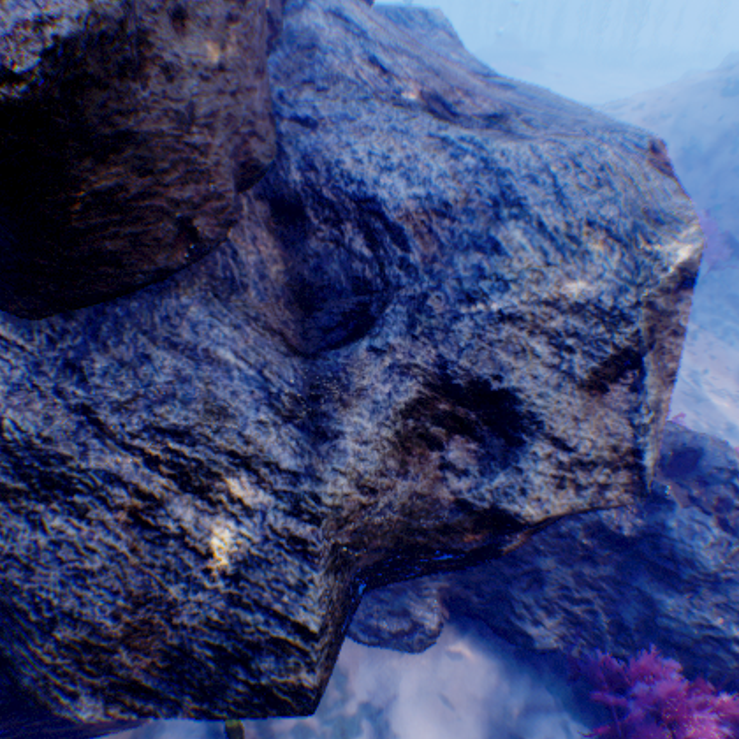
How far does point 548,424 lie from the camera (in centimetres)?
232

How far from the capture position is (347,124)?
2916 millimetres

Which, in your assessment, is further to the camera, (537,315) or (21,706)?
(21,706)

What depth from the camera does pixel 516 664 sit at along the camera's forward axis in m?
3.98

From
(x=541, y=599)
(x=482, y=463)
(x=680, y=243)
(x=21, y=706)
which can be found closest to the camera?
(x=482, y=463)

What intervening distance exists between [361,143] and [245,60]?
66cm

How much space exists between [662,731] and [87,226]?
413cm

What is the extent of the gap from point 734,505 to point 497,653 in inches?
79.6

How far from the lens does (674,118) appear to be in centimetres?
1141

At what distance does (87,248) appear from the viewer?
175cm

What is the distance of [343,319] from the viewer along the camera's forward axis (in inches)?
97.4

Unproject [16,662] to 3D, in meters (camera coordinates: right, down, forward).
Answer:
(-1.20, 1.01, 1.92)

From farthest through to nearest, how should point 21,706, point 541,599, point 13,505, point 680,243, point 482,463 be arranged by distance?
point 541,599
point 21,706
point 680,243
point 482,463
point 13,505

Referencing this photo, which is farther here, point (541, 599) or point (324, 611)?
point (541, 599)

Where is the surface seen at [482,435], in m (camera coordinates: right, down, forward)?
(0.48, 0.28, 2.34)

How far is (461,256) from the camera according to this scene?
2.44 meters

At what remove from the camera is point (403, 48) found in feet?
13.3

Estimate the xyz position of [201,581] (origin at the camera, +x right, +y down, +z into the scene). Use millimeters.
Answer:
(-568, 727, 1909)

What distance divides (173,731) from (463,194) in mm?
3616

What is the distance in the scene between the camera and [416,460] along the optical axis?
2233 millimetres

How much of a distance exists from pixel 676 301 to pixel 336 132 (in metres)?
1.85

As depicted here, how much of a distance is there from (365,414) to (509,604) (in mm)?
2667

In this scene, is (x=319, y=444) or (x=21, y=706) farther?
(x=21, y=706)
